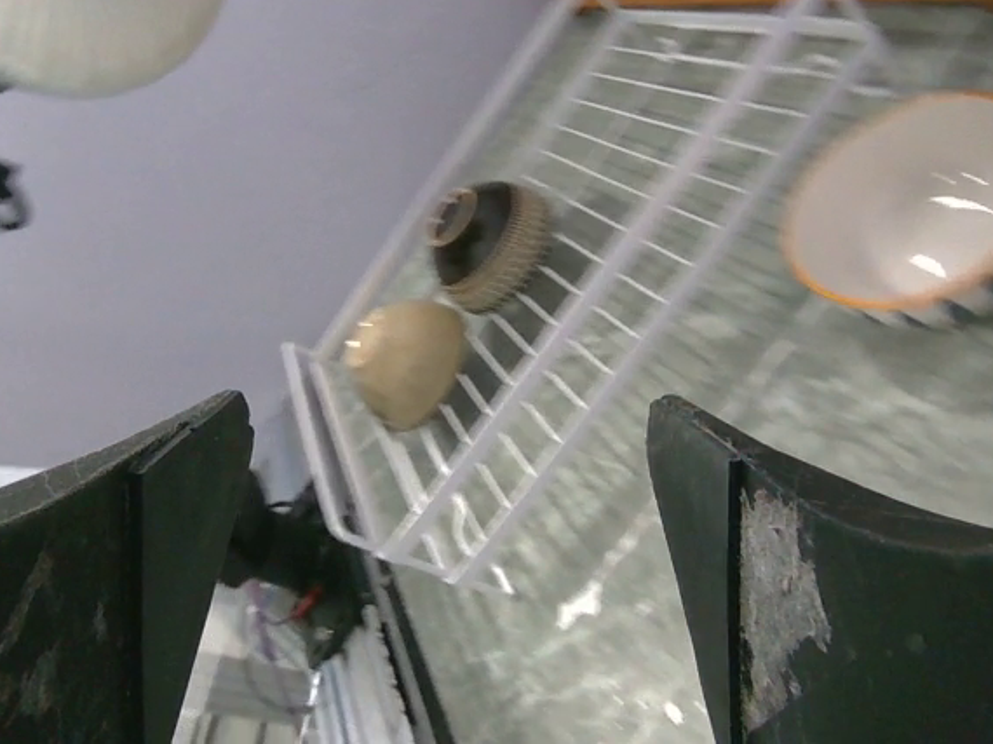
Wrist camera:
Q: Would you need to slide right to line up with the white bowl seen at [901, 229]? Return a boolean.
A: true
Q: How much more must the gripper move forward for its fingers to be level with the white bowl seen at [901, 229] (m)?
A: 0.185 m or so.
